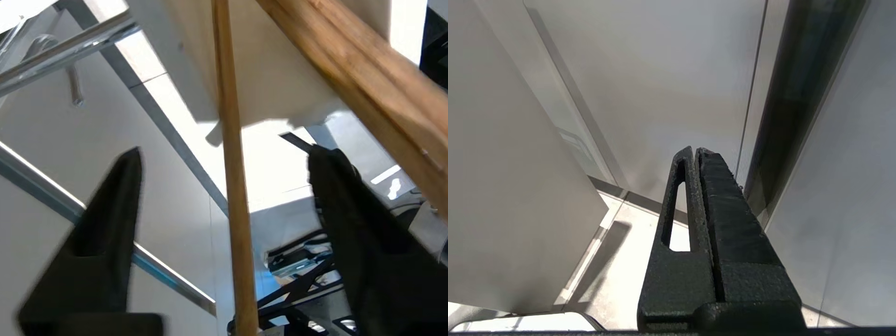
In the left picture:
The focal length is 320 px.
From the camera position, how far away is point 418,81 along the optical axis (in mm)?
99

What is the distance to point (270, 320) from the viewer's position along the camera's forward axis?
1.252ft

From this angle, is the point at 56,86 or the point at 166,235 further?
the point at 166,235

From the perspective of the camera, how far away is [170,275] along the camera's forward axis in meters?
0.600

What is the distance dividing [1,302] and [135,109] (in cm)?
50.4

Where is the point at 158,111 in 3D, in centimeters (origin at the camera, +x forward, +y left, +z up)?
(85.1, 17.9, 15.0)

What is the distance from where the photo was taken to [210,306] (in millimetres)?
719

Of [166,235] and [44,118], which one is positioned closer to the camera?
[44,118]

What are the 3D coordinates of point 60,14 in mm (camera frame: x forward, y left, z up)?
(540, 288, 269)

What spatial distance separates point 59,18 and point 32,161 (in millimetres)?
303

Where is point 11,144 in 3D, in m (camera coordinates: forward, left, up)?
(0.352, 0.247, 0.027)

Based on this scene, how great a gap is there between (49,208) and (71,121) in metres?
0.153

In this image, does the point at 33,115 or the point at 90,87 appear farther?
the point at 90,87

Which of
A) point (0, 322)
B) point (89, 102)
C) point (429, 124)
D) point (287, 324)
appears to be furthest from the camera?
point (89, 102)

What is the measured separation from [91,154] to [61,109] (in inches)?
3.16

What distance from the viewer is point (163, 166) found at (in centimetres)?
75.9

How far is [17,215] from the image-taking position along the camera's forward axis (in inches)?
12.92

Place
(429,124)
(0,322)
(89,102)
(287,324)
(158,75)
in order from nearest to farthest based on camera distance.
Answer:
(429,124)
(0,322)
(287,324)
(89,102)
(158,75)

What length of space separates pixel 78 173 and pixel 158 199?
0.802 feet

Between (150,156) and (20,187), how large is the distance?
37.7cm

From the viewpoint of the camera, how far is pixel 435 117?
9.4cm

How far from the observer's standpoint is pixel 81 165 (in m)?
0.454

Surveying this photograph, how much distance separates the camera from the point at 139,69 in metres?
0.777
